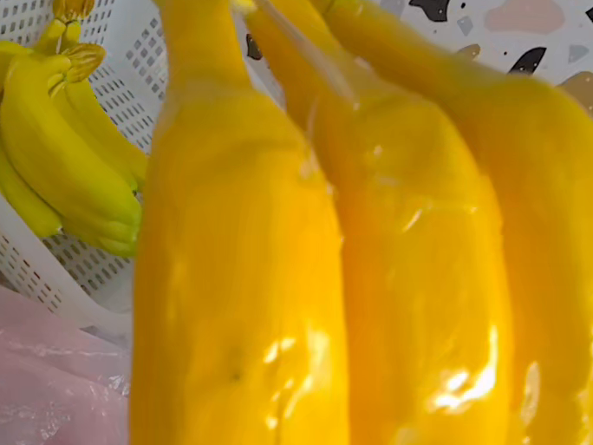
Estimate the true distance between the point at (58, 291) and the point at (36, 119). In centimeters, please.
My estimate is 13.0 centimeters.
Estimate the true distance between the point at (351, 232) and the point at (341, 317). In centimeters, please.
My estimate is 1.2 centimeters.
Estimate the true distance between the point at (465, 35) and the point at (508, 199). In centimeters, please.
My estimate is 64.5 centimeters.
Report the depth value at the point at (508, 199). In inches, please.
3.8 inches or so.
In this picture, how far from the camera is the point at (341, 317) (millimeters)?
Maybe 83 millimeters.
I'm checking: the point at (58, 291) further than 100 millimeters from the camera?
Yep.
